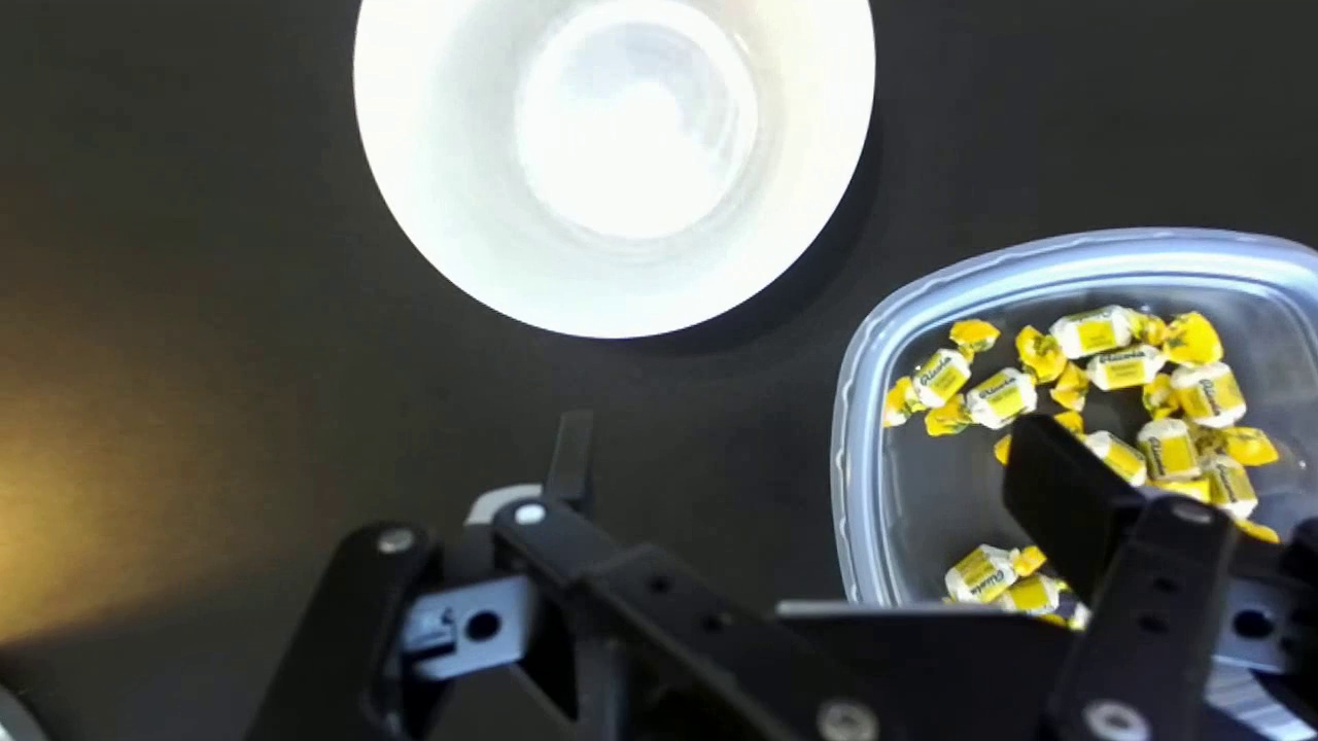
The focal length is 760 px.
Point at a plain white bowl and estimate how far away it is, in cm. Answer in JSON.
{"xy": [615, 140], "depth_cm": 30.2}
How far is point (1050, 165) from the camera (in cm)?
28.9
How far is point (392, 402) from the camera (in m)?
0.333
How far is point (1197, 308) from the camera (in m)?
0.272
